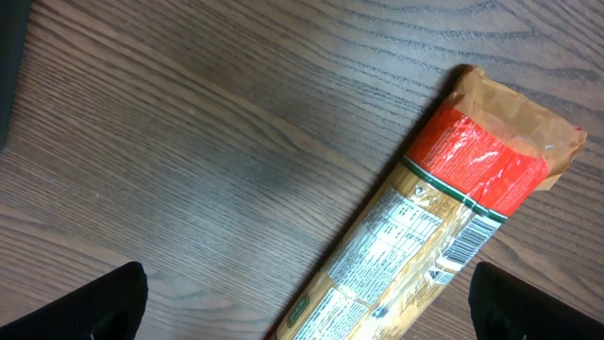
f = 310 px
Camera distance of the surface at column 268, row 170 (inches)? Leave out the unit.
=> 8.7
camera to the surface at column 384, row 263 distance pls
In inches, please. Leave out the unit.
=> 8.3
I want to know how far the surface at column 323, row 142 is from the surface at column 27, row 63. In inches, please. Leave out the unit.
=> 7.9
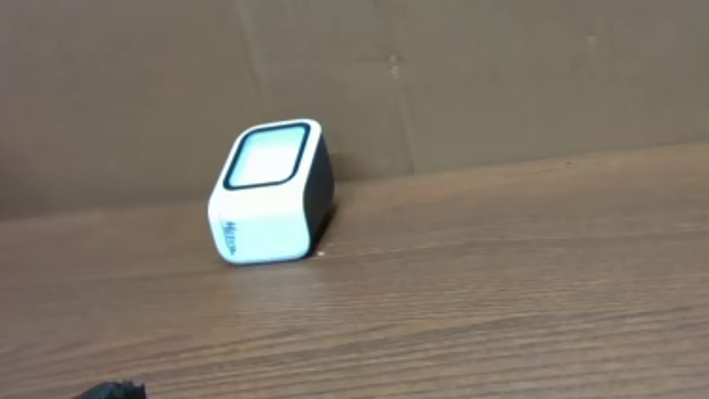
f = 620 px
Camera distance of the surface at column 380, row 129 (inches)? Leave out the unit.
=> 25.4
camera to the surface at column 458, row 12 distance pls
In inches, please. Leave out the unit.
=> 22.2
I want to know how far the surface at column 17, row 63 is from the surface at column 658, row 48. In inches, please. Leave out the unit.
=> 27.1
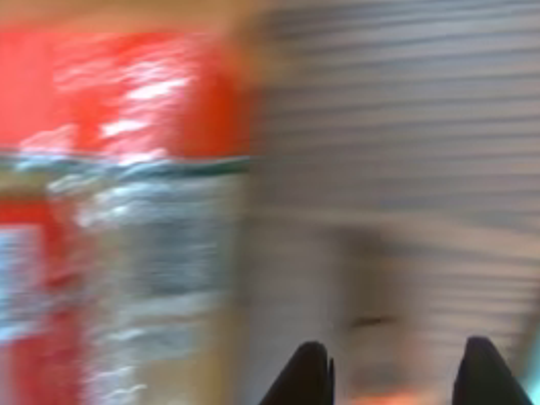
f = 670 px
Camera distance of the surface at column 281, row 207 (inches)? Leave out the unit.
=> 9.4
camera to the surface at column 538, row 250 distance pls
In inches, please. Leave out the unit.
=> 9.2
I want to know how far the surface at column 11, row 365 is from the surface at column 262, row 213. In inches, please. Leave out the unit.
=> 3.5
